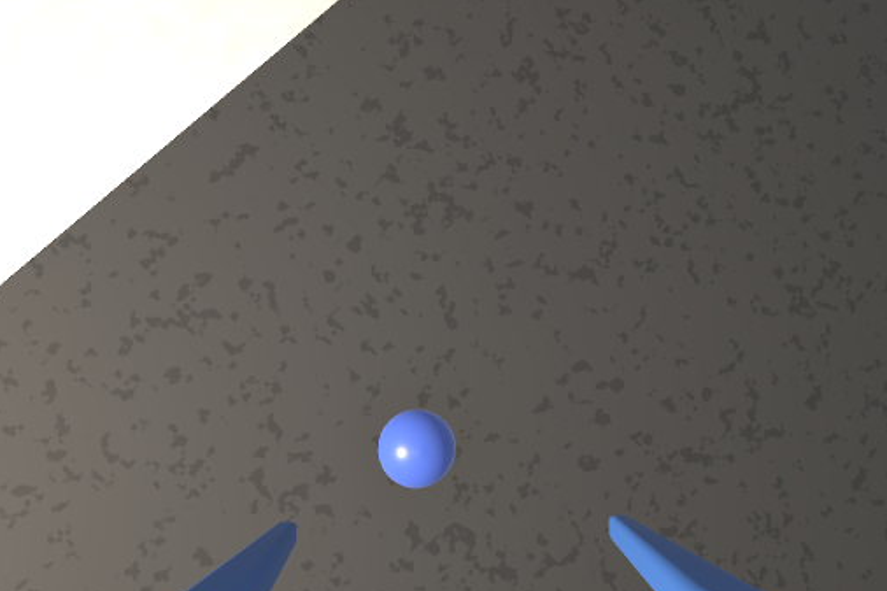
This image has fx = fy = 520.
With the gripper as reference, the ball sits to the left.
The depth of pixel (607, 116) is 347 mm.
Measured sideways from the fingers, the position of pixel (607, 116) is 115 mm to the right.
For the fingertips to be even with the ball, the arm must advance 117 mm.
